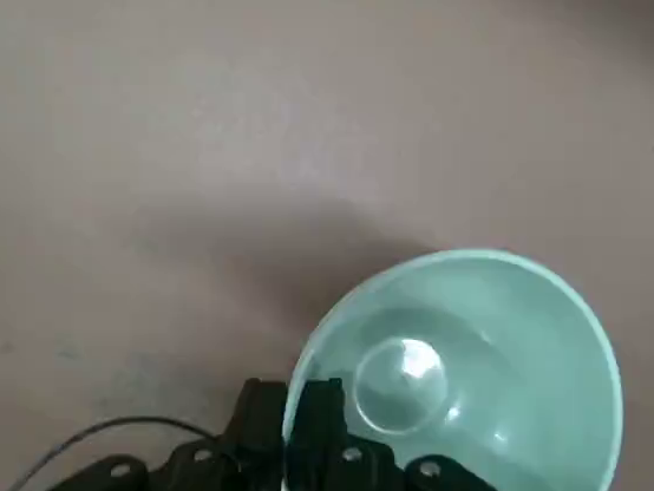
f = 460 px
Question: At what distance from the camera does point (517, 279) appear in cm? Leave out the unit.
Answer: 15

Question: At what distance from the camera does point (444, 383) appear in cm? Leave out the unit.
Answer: 18

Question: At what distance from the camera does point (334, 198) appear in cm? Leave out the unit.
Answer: 24

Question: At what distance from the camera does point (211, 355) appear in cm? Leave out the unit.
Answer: 24

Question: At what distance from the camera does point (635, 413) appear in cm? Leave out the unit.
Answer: 25

